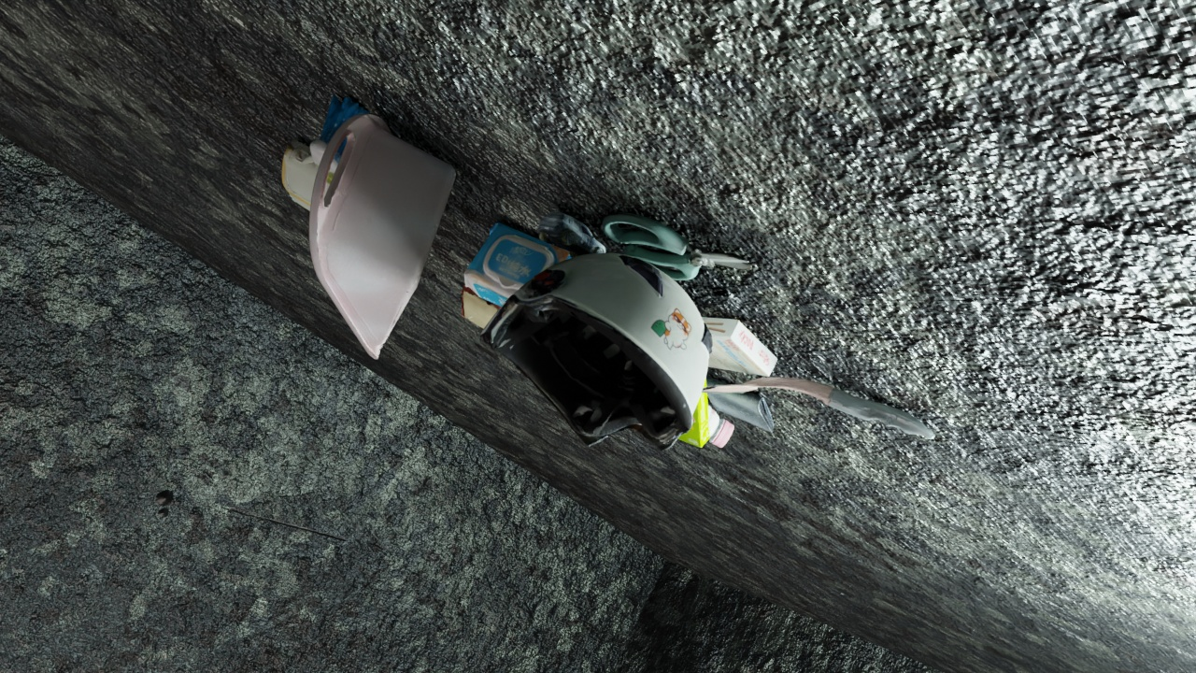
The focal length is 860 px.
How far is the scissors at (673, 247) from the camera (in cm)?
85.4
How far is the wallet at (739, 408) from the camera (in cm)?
122.3
